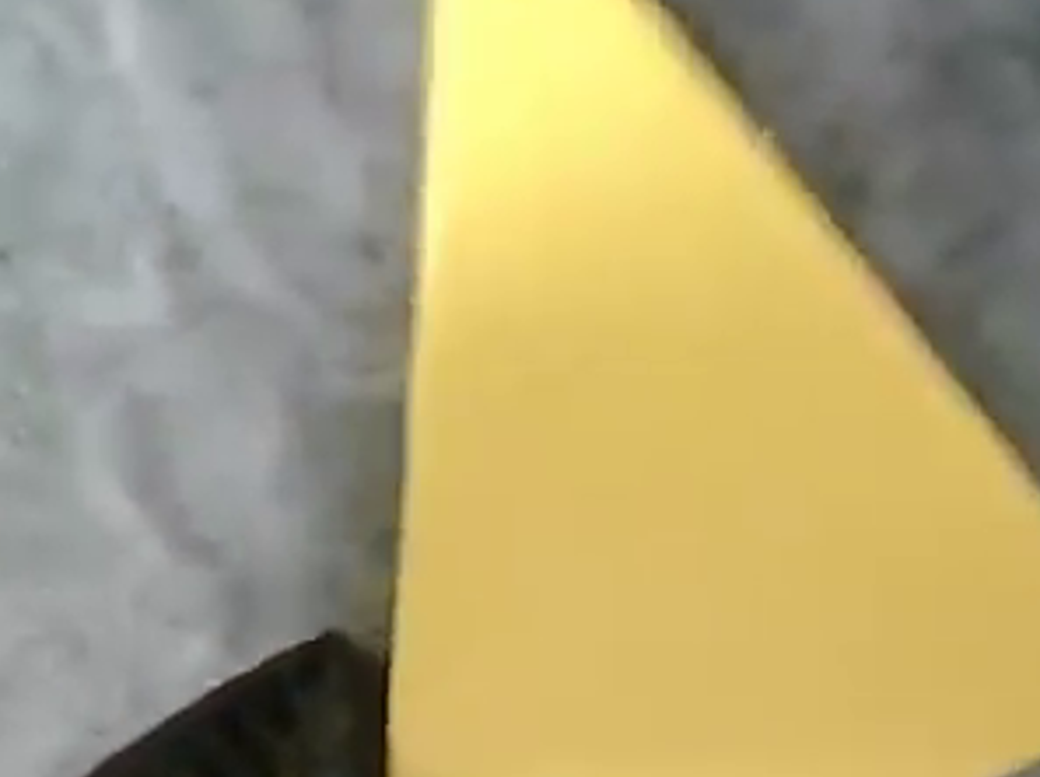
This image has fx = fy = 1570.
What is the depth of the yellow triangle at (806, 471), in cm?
9.6
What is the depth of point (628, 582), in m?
0.102
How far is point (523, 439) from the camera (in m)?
0.098
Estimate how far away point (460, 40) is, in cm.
8.5
